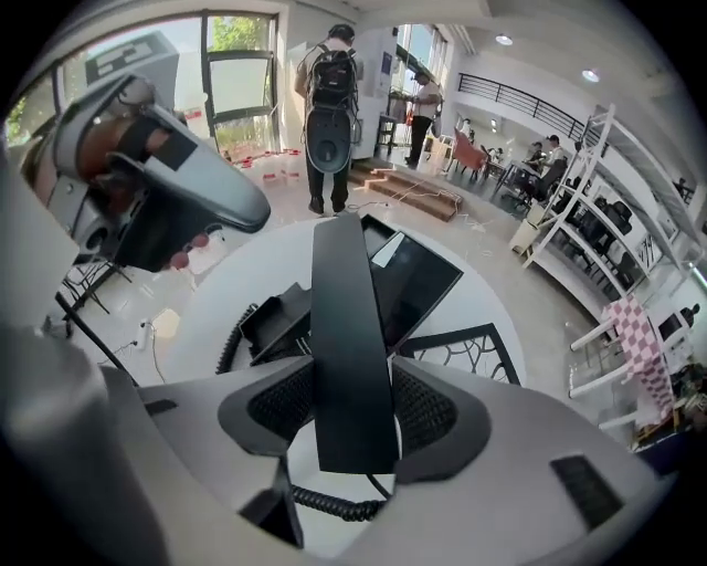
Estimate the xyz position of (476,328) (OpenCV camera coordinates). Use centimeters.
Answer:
(16.3, 6.5, 18.9)

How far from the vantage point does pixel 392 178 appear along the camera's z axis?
2.190 m

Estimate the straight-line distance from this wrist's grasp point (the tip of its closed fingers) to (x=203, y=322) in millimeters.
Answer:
215

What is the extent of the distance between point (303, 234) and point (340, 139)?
3.697 feet

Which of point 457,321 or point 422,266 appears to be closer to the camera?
point 422,266

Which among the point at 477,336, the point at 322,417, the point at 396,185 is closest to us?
the point at 322,417

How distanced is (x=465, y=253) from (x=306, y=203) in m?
1.762

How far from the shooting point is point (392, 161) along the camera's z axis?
2450 millimetres

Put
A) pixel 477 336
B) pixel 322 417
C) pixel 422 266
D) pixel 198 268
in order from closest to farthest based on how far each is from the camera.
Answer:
1. pixel 322 417
2. pixel 422 266
3. pixel 477 336
4. pixel 198 268

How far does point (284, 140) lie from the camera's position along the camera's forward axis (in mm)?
1839

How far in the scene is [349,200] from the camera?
6.225 feet

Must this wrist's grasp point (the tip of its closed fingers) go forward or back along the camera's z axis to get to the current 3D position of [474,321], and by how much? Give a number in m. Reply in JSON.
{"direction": "forward", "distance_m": 0.102}

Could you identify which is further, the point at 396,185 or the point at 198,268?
the point at 396,185

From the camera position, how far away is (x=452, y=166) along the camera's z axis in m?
2.986

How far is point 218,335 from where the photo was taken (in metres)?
0.176

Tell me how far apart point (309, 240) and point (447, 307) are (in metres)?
0.257

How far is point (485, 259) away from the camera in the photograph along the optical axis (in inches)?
56.06

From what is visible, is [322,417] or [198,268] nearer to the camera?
[322,417]

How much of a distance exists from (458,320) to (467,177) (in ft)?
12.456

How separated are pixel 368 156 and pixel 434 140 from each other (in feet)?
13.623

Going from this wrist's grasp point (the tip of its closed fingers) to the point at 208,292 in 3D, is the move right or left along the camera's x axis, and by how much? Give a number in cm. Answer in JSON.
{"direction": "left", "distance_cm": 21.7}

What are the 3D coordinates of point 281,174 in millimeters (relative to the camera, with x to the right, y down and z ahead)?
(-957, -1396, 1880)

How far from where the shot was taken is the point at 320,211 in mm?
1559

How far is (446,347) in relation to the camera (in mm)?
175

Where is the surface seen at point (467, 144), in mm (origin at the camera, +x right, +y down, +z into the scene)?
(2025, -2422, 2134)

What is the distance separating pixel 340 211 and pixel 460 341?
5.451 feet

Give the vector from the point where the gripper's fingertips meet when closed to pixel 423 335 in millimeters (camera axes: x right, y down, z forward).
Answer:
(93, 16, 87)
